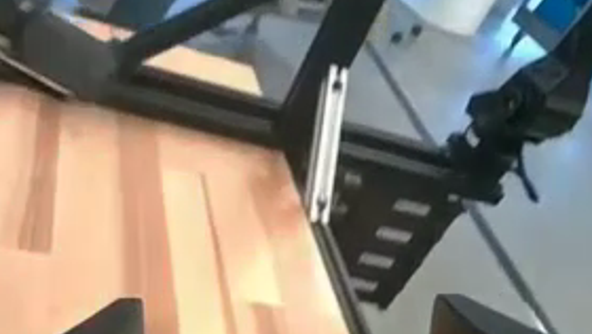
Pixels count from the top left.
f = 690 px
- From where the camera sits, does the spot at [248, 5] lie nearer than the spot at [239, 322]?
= No.
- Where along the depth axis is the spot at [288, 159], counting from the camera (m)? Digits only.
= 0.716
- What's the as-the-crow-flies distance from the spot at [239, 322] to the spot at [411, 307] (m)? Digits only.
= 1.705
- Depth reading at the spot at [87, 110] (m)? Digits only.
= 0.633
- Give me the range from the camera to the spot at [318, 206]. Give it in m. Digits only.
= 0.650
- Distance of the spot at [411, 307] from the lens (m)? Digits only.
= 2.117
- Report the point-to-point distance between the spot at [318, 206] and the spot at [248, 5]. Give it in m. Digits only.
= 0.195
